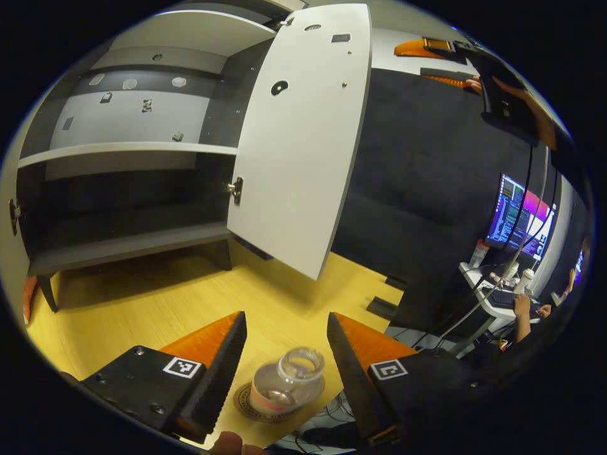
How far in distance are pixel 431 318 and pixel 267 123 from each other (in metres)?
1.48

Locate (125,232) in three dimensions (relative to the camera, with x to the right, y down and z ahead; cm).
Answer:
(-34.3, 1.0, 27.9)

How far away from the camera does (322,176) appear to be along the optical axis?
0.26 meters

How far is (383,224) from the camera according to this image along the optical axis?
40.73 inches

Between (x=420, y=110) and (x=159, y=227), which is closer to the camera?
(x=159, y=227)

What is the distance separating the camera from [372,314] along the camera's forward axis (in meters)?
0.41

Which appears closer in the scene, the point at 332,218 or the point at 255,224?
the point at 332,218

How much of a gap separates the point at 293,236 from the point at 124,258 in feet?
0.95

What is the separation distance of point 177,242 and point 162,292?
13.8 centimetres

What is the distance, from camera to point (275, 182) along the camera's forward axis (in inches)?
12.20

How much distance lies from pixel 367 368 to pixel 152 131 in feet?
2.20

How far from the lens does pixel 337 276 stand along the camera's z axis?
1.795 ft

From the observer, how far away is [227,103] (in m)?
0.41

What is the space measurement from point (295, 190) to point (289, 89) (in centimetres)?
21.3

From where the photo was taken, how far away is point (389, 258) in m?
1.07

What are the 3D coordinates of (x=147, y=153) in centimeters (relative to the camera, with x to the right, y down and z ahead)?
(-40.9, -22.8, 38.2)

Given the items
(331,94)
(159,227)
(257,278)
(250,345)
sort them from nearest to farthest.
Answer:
(331,94), (250,345), (159,227), (257,278)

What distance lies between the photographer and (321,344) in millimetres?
304

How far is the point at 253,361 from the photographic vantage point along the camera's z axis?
24.2cm

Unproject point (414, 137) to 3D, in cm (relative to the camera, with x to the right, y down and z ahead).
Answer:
(57.3, -51.8, 82.4)

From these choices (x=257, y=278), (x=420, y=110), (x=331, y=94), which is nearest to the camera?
(x=331, y=94)

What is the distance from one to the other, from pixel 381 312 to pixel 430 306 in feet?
3.14

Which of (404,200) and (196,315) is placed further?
(404,200)
